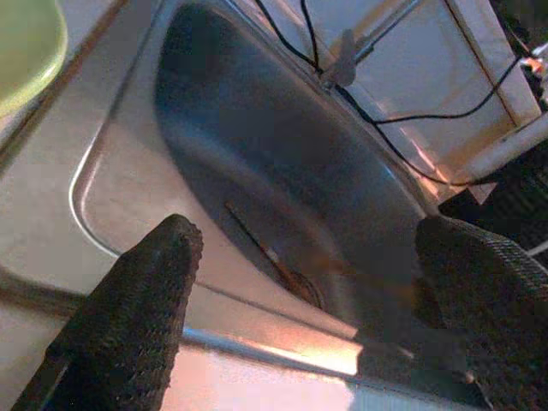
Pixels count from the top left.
> Can you estimate how far the thin utensil seen at column 258, row 244 is from the drain seen at column 300, row 286, in centimetres?
~9.0 cm
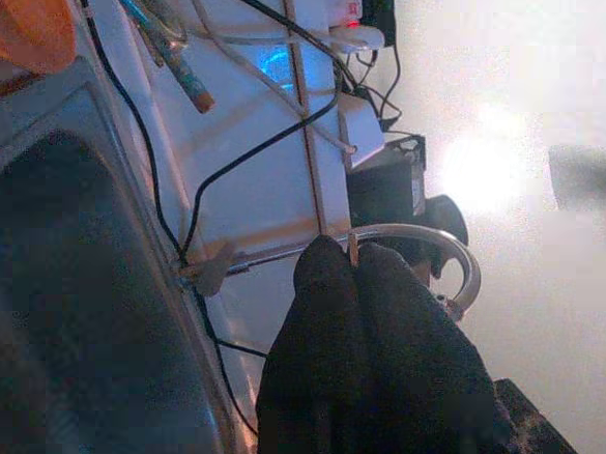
> Can you estimate how far the spot at column 118, row 107 is from the spot at column 124, row 80, in centimetres?
~5.0 cm
